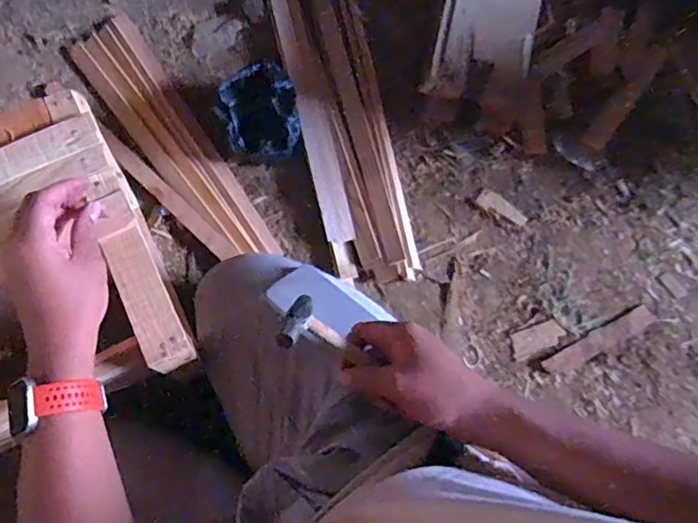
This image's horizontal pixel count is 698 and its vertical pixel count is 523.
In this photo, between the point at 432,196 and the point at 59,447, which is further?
the point at 432,196

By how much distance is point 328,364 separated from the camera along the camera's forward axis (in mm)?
566

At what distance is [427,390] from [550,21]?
69.5 centimetres

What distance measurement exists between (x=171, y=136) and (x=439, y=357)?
569 millimetres

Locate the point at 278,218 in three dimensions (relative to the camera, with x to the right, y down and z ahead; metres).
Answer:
(-0.115, -0.067, 0.862)

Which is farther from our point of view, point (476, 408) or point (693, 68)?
point (693, 68)

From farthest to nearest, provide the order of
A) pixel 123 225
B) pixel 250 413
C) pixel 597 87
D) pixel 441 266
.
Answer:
pixel 597 87 → pixel 441 266 → pixel 250 413 → pixel 123 225

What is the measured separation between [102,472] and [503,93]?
0.777 m

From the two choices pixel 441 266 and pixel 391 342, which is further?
pixel 441 266

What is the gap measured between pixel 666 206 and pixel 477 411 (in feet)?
2.141

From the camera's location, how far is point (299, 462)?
0.551 m

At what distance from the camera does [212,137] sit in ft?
2.875

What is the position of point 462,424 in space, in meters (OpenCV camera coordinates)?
(0.086, 0.132, 0.490)

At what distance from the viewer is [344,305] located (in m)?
0.619

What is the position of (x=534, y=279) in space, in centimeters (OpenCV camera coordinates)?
(26.2, 2.5, 90.5)

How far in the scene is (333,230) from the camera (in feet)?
2.784

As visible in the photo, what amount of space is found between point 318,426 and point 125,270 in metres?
0.241

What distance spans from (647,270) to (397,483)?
0.642 metres

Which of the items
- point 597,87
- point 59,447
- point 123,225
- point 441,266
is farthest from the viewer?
point 597,87

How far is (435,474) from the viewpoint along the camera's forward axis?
466mm

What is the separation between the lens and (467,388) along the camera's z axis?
496 mm

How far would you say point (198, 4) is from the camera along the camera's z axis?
0.933 meters

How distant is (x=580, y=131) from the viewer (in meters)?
0.970
